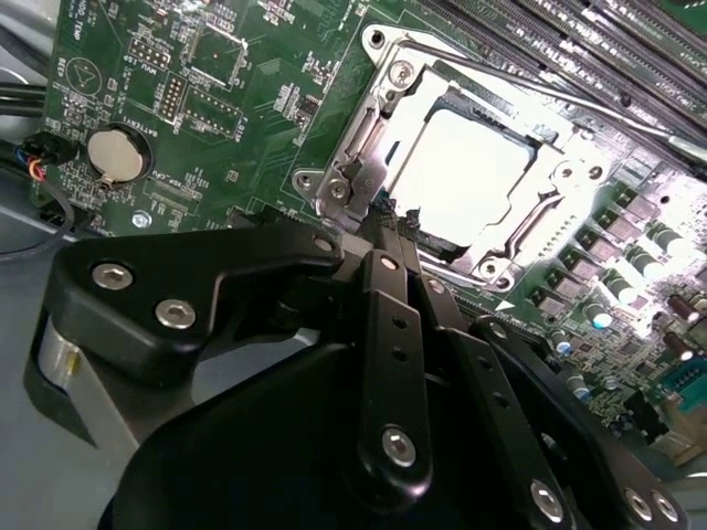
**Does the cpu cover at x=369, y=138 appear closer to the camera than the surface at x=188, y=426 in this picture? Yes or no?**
no

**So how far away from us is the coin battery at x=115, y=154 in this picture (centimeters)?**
Roughly 15.9 cm.

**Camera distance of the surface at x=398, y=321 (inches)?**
It's roughly 3.7 in from the lens.

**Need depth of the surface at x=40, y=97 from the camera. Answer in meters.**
0.167 m, roughly.

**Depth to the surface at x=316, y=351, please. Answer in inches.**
Roughly 3.4 in.

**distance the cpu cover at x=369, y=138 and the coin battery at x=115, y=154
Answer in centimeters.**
Straight line: 9.3 cm.

